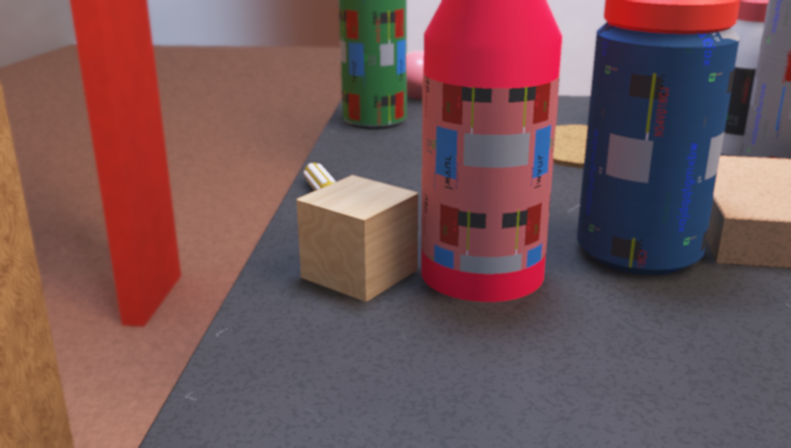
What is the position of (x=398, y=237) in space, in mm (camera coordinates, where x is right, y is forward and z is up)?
(2, 389, -7)

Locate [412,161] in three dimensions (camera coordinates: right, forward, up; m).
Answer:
(0.012, 0.569, 0.045)

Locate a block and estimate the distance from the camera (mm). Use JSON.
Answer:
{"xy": [358, 236], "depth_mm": 368}

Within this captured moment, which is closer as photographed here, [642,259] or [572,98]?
[642,259]

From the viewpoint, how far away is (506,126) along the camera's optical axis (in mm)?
345

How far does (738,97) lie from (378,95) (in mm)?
263

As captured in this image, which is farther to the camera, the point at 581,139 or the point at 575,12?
the point at 575,12

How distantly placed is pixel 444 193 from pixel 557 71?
0.242ft

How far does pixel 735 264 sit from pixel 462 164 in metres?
0.165

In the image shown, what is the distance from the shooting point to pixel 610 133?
0.383 m

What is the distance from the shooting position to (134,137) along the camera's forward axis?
1.806 metres

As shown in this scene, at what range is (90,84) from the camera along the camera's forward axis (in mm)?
1670

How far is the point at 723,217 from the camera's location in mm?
407

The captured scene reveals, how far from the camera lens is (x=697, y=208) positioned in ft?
1.273

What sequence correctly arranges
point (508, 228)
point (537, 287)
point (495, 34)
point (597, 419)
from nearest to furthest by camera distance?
point (597, 419), point (495, 34), point (508, 228), point (537, 287)

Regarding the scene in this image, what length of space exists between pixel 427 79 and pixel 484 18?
0.130 ft

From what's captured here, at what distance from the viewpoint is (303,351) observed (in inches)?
13.38

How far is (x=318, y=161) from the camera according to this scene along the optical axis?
0.567 meters
